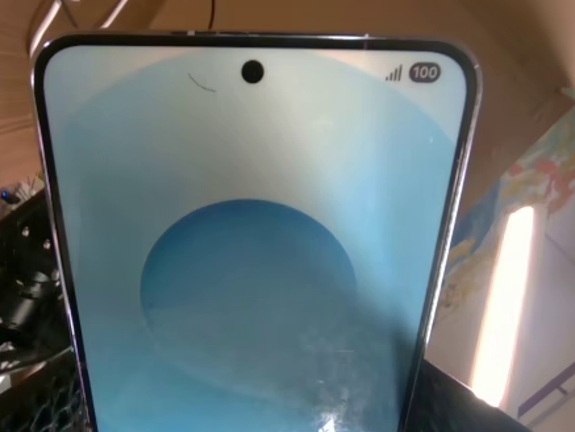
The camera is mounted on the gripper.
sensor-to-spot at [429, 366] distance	87 mm
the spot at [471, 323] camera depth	3154 mm
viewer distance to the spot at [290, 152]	72 mm
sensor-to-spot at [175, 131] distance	70 mm
